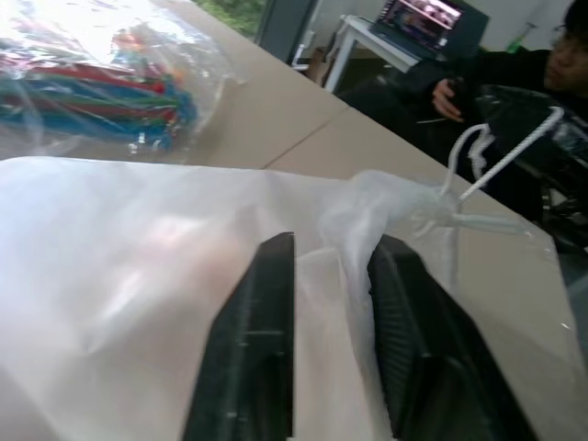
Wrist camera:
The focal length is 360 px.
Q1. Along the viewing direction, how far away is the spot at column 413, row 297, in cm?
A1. Close to 6.8 centimetres.

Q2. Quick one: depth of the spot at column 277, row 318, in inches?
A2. The camera is 2.5 inches from the spot at column 277, row 318.

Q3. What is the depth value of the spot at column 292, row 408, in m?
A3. I'd say 0.063 metres.

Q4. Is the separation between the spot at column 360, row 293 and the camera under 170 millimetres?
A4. Yes

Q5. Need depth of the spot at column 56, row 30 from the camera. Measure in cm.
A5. I'd estimate 28.4 centimetres.

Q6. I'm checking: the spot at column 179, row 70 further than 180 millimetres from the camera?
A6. Yes

